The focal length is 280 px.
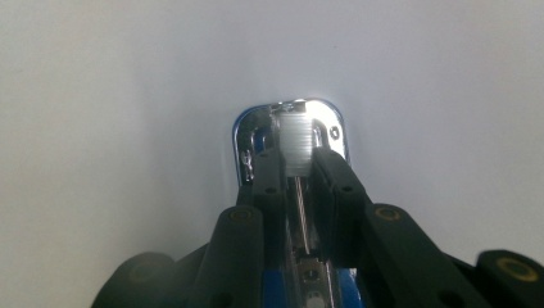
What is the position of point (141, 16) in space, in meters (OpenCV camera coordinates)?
(-0.073, -0.078, 0.156)

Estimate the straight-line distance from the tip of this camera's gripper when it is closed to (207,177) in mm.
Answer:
58

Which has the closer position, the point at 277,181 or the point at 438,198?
the point at 277,181

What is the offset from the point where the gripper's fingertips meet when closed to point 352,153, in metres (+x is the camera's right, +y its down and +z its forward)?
(0.034, -0.007, 0.036)

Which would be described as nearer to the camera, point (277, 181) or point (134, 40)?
point (277, 181)

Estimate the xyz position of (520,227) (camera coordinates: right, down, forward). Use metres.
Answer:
(0.129, 0.038, 0.144)

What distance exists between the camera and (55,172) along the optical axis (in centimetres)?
15.3

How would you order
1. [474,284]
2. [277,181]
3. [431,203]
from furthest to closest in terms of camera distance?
1. [431,203]
2. [277,181]
3. [474,284]

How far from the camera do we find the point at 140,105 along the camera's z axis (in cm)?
15.4

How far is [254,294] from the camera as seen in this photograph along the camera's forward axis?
0.047 m

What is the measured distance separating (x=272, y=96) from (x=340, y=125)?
0.132 ft

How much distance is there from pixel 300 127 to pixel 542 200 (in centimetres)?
14.2

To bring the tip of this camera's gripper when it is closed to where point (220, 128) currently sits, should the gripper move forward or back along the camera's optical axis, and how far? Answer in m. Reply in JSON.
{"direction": "forward", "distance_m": 0.039}

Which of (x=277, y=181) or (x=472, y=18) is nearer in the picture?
(x=277, y=181)

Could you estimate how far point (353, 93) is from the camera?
0.493ft

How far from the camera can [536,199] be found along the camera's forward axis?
5.67 inches

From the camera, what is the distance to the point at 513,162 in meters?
0.145

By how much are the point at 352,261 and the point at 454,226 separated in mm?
101

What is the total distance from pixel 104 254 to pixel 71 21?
0.133 meters

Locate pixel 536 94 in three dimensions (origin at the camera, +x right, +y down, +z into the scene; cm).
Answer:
(14.0, -3.1, 14.7)

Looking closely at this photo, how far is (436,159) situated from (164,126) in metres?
0.147

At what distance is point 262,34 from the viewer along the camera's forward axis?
0.504ft

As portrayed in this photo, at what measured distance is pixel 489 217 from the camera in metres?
0.144

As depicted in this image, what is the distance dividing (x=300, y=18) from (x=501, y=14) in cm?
10.8

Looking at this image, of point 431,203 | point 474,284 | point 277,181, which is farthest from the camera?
point 431,203

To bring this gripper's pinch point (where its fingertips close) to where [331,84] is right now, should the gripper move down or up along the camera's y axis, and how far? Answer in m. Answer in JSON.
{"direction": "up", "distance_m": 0.044}

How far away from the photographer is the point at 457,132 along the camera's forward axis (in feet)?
0.483
